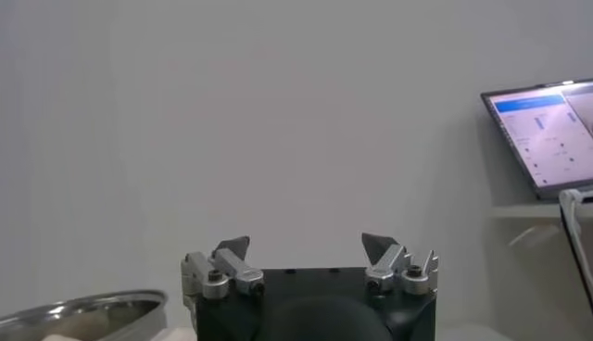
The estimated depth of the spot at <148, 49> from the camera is 64.1 centimeters.
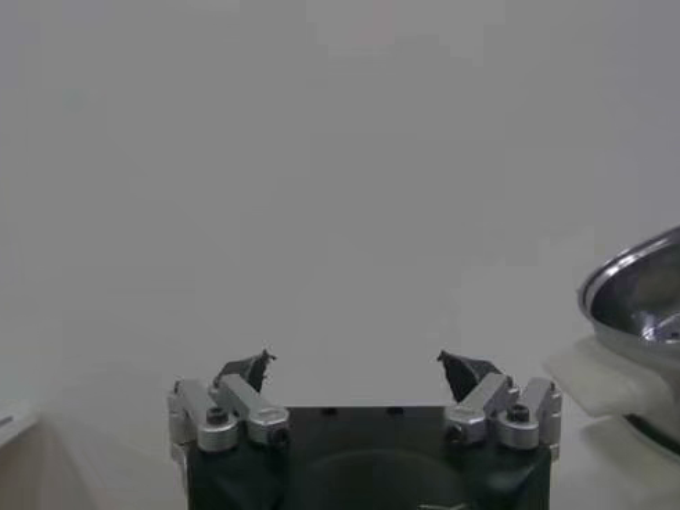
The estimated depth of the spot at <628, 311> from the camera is 37.2 centimeters.
